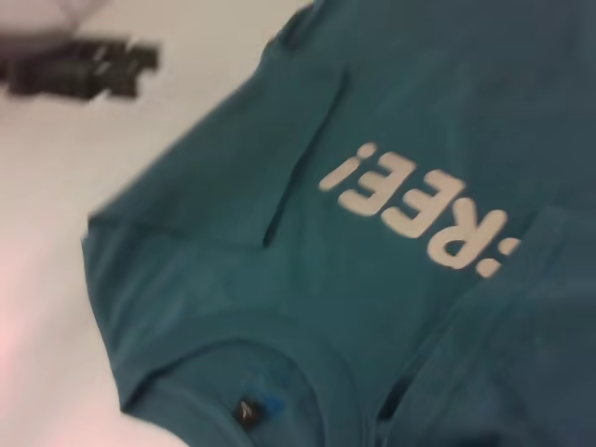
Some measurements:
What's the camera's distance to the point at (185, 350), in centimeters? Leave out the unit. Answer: 39.4
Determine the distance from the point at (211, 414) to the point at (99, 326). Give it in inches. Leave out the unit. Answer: 5.4
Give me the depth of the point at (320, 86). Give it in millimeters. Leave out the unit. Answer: 504
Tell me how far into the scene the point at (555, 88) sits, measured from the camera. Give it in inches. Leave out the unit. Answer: 15.9
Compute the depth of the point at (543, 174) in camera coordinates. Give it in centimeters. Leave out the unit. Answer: 36.6
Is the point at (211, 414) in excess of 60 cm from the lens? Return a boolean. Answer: false
